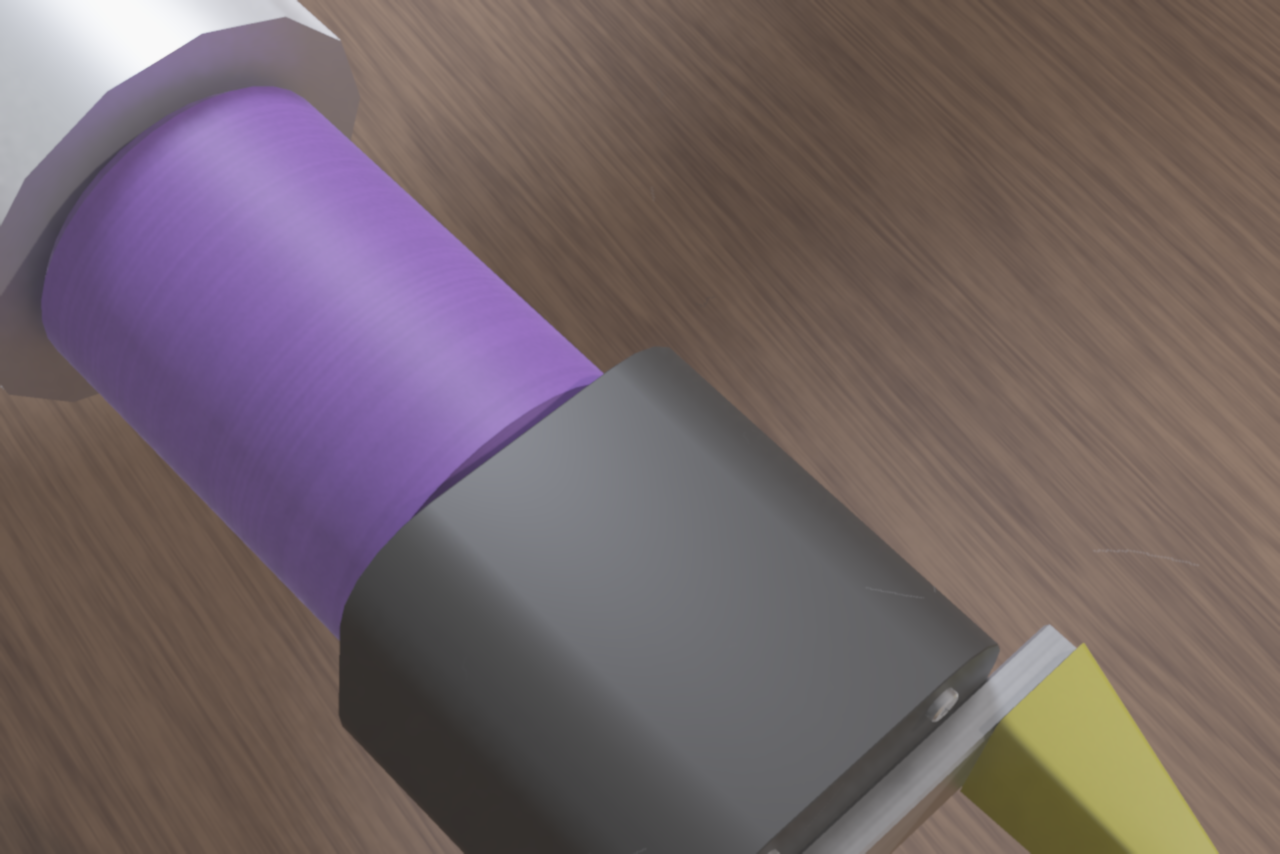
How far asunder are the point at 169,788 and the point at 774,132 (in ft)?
0.668

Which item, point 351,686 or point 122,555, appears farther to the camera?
point 122,555

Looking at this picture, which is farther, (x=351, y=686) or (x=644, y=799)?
(x=351, y=686)

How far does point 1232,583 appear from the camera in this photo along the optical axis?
456 mm

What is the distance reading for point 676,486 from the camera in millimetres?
306

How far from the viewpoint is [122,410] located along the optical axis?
0.340 metres

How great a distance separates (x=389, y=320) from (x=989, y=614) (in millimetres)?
177

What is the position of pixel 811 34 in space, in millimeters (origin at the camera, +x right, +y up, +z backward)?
(41, 93, -542)

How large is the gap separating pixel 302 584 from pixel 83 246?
0.059m

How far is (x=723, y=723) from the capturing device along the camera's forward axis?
0.946 feet

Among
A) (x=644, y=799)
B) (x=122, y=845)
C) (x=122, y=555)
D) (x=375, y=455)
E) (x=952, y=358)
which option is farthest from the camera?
(x=952, y=358)

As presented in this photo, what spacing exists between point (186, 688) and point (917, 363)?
0.166 metres

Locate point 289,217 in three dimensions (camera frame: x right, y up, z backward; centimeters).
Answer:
(-5.0, 3.0, -32.5)

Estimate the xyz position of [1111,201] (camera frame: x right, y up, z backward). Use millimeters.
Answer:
(106, 50, -513)

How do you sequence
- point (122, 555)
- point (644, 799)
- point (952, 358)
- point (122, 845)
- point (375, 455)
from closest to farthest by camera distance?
point (644, 799)
point (375, 455)
point (122, 845)
point (122, 555)
point (952, 358)

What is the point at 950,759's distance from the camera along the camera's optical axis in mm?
311

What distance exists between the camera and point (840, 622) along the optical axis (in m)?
0.298

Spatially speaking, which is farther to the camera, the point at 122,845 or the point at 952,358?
the point at 952,358

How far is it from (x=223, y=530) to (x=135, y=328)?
138mm

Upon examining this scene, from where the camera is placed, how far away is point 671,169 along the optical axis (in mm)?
517

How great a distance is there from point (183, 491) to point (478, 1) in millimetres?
150

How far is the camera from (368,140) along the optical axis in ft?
1.710

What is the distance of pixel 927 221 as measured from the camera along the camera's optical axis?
0.509m
